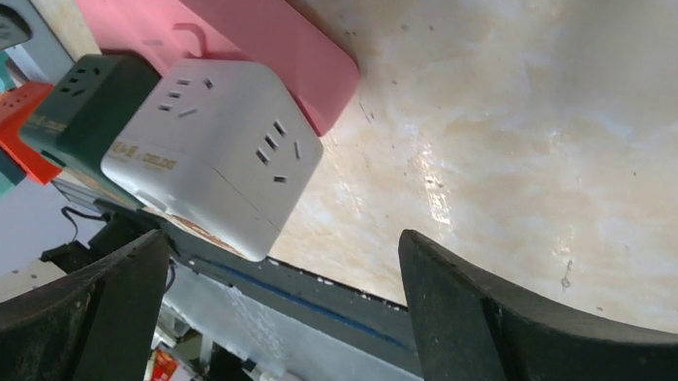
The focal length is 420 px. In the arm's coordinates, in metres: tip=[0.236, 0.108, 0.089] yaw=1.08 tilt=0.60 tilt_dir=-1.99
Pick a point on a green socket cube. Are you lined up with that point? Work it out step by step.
Green socket cube: pixel (77, 121)
Spot straight below the gripper: (383, 111)
Gap right in the picture ~ -0.109 m
Gap up in the picture ~ -0.002 m
Picture right, in the arm's axes = (cos(yaw), sin(yaw)) = (cos(1.08), sin(1.08)) = (0.471, 0.882)
Picture up, in the arm's axes = (-sin(yaw), cos(yaw)) = (-0.882, 0.471)
Move = gap right * picture right + gap up * picture up = -0.109 * (0.471, 0.882) + (-0.002) * (-0.882, 0.471) = (-0.050, -0.097) m
Goal = tip + move = (0.236, 0.108) + (-0.050, -0.097) = (0.186, 0.011) m
Distance to move = sqrt((-0.050)**2 + (-0.097)**2) = 0.109 m
Lined up (within 0.02 m)? 0.109 >= 0.02, so no
